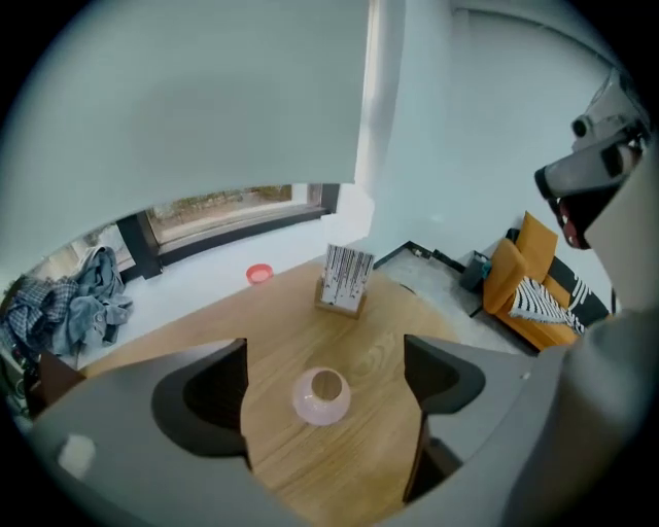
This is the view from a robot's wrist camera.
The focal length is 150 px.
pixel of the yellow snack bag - Yellow snack bag not found
nearer item, the surface at (320, 127) vs the surface at (318, 346) - The surface at (318, 346)
viewer distance to the surface at (354, 321) - 0.308m
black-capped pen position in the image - Not in view
oval wooden table pixel - (380, 339)
